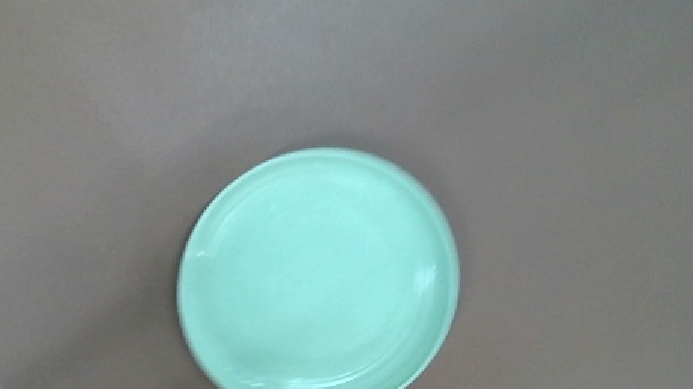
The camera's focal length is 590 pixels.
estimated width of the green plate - 20 centimetres
